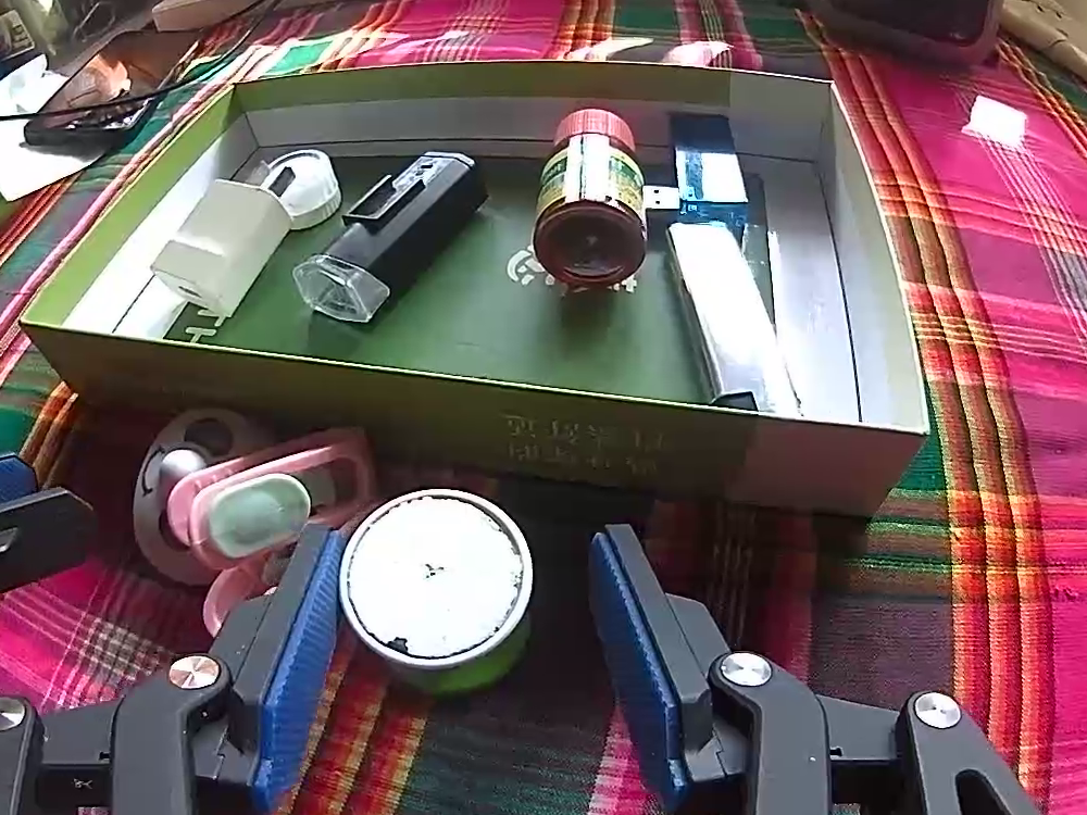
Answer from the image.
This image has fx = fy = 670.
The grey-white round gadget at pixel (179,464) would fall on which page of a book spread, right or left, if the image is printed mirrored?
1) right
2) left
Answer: 1
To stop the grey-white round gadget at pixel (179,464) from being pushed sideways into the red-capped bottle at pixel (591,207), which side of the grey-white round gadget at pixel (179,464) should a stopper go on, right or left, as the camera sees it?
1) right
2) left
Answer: 1
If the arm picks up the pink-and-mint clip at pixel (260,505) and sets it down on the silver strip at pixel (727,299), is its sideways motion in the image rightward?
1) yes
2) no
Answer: 1
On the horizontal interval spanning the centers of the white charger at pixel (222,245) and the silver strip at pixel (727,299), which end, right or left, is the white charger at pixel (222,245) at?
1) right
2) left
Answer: 2
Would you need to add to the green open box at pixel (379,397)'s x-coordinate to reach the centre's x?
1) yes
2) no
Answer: 1
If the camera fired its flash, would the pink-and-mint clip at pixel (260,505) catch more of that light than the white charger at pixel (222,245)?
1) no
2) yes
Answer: 2
